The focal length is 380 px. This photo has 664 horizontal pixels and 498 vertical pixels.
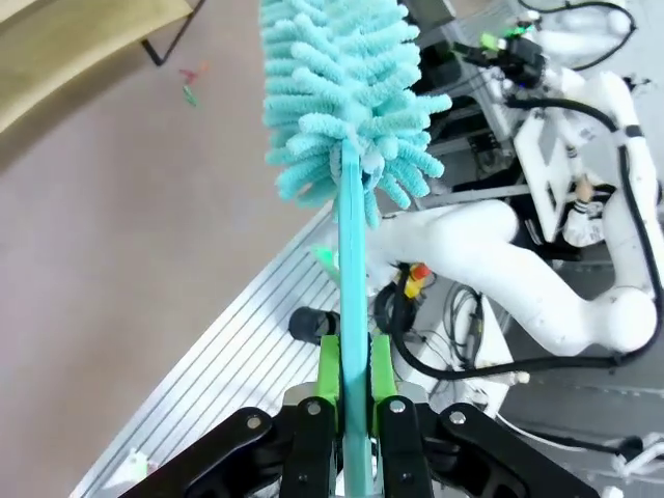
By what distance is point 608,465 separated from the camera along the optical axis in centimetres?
160.7

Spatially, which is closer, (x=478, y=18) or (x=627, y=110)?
(x=627, y=110)

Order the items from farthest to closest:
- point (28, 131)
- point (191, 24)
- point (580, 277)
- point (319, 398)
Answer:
point (580, 277)
point (191, 24)
point (28, 131)
point (319, 398)

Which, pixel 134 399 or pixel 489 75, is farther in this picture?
pixel 489 75

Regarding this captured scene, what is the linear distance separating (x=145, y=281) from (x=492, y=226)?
585 mm

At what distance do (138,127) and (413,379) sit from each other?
848mm

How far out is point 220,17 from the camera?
1.863 ft

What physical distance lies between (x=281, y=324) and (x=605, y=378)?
95.10 inches

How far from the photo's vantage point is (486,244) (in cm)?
59.9

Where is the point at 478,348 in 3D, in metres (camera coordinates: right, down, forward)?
(0.458, 0.295, 1.105)

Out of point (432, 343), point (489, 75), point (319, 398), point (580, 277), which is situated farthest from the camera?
point (580, 277)

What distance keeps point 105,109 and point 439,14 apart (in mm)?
2946

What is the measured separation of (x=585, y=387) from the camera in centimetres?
207.9

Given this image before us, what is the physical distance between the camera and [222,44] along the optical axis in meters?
0.57

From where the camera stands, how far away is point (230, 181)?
0.60 meters

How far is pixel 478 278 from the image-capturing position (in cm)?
60.0

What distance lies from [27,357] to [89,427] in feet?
0.46

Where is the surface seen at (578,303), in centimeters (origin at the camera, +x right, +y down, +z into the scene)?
(41.7, 8.3, 54.4)

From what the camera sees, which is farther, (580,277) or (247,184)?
(580,277)

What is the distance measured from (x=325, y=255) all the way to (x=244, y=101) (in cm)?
41.6

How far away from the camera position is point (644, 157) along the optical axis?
1.557 feet

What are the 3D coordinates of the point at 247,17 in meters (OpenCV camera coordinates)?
(-0.164, -0.451, 0.603)

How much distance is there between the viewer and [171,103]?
1.728 ft
